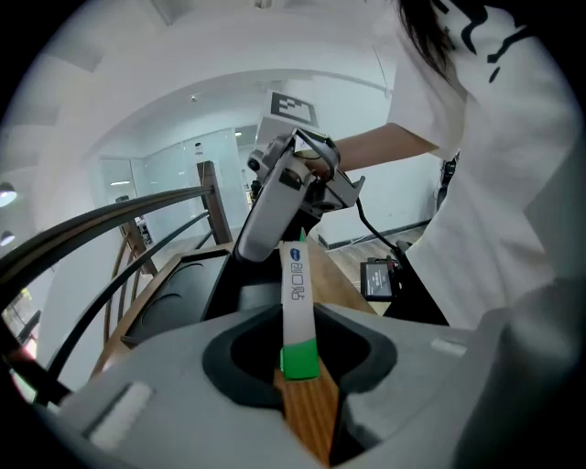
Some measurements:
Input: Which is farther away in this picture, point [302, 212] or point [180, 180]?
[1] point [180, 180] [2] point [302, 212]
Output: 1
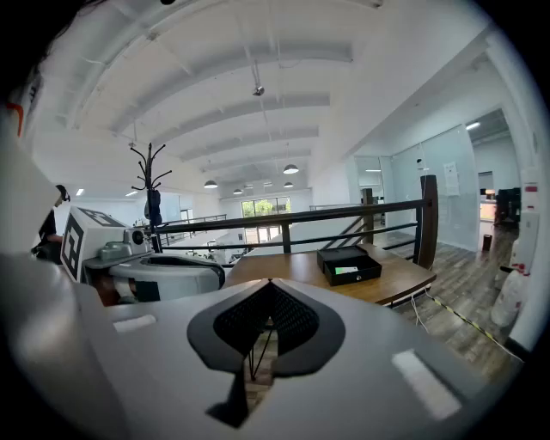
Input: Which is farther away in this picture, point [290, 277] or point [340, 127]?
[1] point [290, 277] [2] point [340, 127]
Output: 2
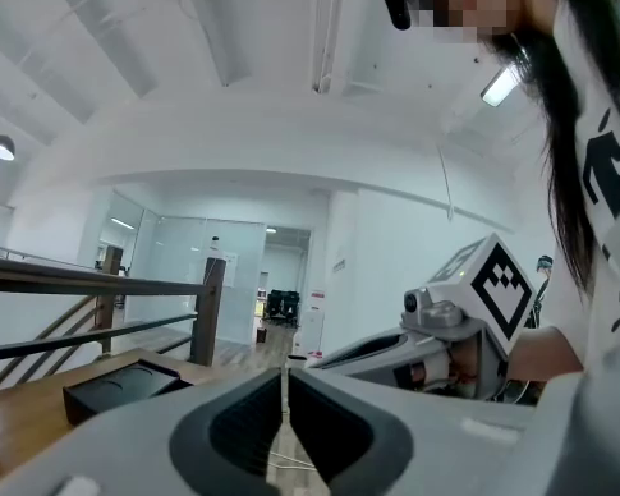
Input: Which is farther away in this picture, point [331, 266] or point [294, 115]?
[1] point [331, 266] [2] point [294, 115]
Output: 1
